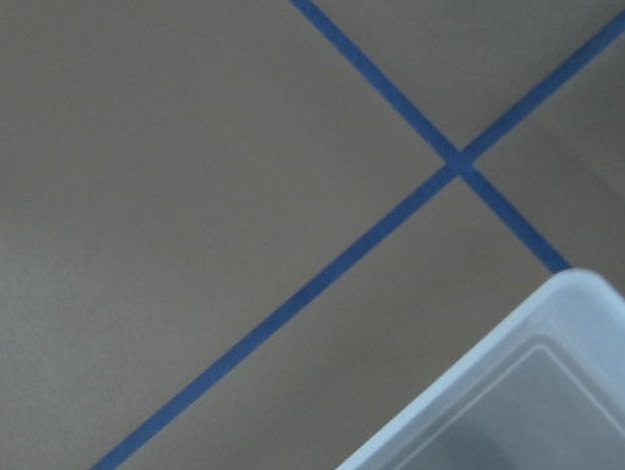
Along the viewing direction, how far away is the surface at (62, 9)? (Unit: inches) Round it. Approx. 19 in
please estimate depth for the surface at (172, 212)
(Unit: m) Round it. Approx. 0.40 m
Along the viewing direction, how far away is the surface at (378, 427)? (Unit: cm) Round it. Approx. 33 cm
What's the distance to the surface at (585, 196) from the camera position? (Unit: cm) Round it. Approx. 35 cm
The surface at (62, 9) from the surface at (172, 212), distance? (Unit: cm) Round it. Approx. 20 cm
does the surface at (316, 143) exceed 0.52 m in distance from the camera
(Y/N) N
